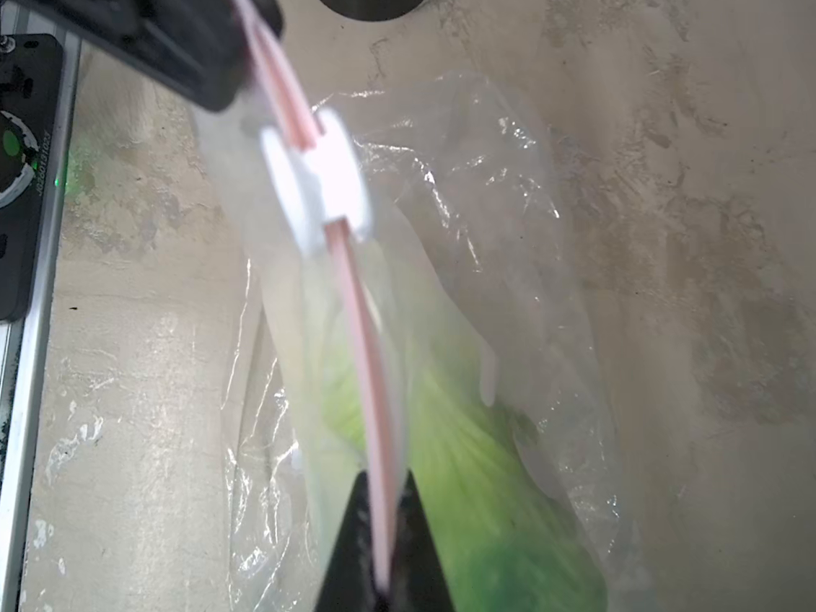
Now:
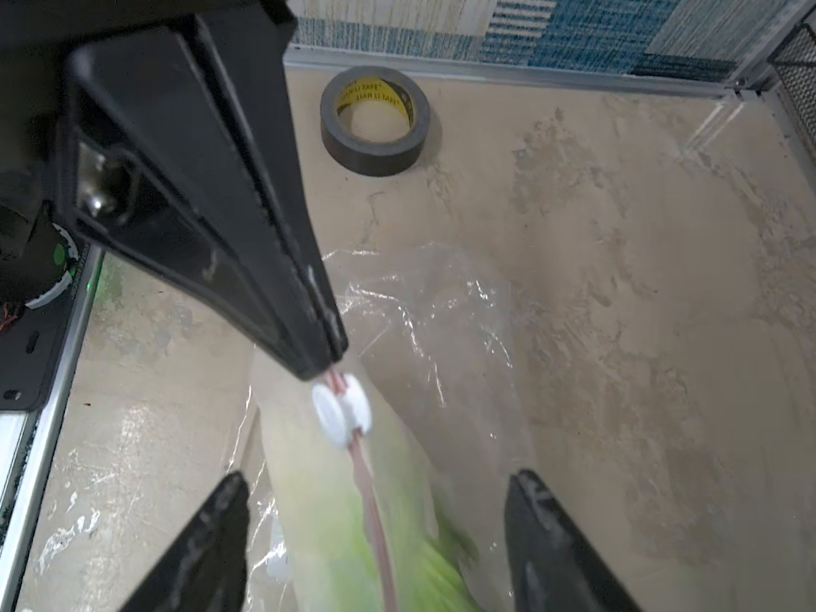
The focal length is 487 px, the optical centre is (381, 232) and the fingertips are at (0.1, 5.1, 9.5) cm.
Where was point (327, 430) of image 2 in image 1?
[290, 218]
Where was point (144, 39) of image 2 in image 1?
out of view
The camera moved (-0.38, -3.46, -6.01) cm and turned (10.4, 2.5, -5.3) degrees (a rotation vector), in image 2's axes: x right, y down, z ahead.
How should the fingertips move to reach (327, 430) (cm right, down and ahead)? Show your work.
Same point in image 1: (290, 218)
Lens distortion: small, but non-square pixels can throw off triangulation
Depth ≈ 12.0 cm
Right of the camera ≈ -1.3 cm
Down from the camera ≈ 4.5 cm
From the fingertips = (right, down, depth) - fingertips = (-1.3, 4.5, 12.0) - (0.1, 5.1, 9.5) = (-1.4, -0.6, 2.5) cm
Would closing now pinch that exact spot? no
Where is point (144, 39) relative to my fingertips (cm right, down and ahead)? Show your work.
Same point in image 1: out of view, so can't triangulate
Depth ≈ 9.9 cm
Right of the camera ≈ -4.8 cm
Down from the camera ≈ -3.7 cm
From the fingertips = (right, down, depth) - fingertips = (-4.8, -3.7, 9.9) - (0.1, 5.1, 9.5) = (-4.9, -8.8, 0.4) cm
Would closing now pinch that exact spot? no
